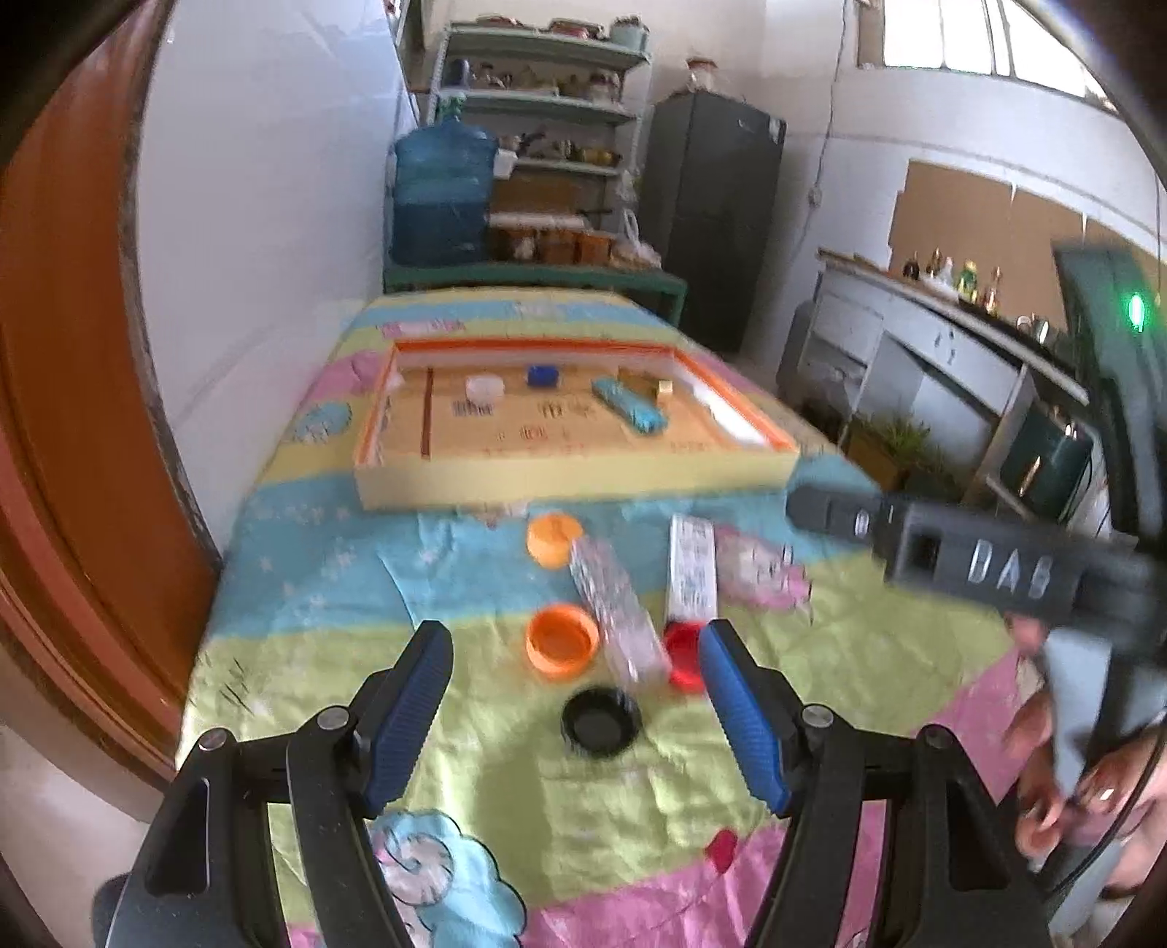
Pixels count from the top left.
Prompt: Ignore everything else; how wide is the orange cap at [561, 633]?
Response: 1.2 inches

Prompt: Tell me how far into the scene the orange cap at [561, 633] sits, measured from the camera.
Response: 7.5 inches

